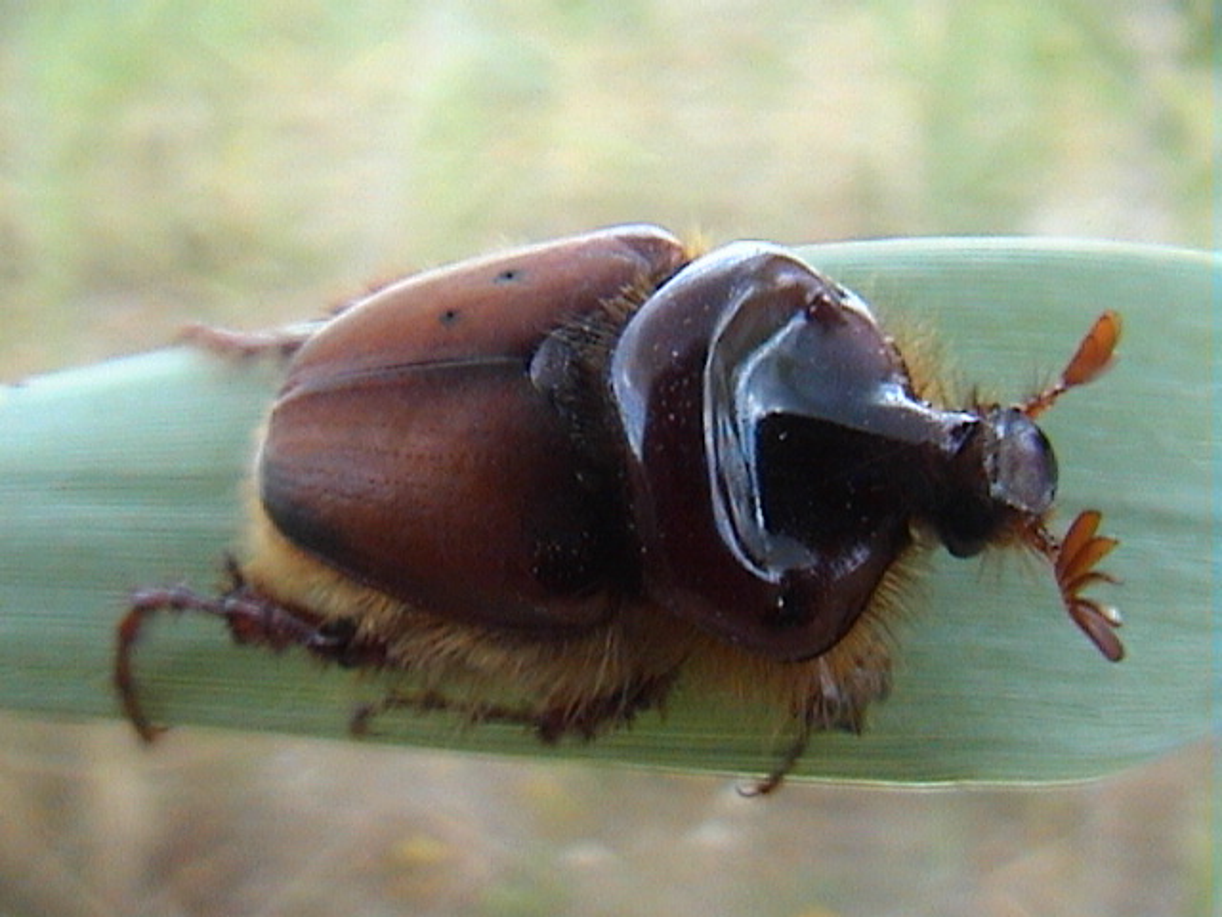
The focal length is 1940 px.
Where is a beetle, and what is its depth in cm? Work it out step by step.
Position in the image: (619, 486)
Opposite edges: (138, 593), (1054, 470)
Span in the image = √((1054 − 138)² + (593 − 470)²) = 924 px
Actual span ≈ 1.7 cm
Distance = focal length × actual span ÷ span in the image = 1940 × 1.7 ÷ 924 = 3.6 cm
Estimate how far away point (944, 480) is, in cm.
3.4
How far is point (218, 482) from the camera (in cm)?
3.8
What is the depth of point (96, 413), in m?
0.038
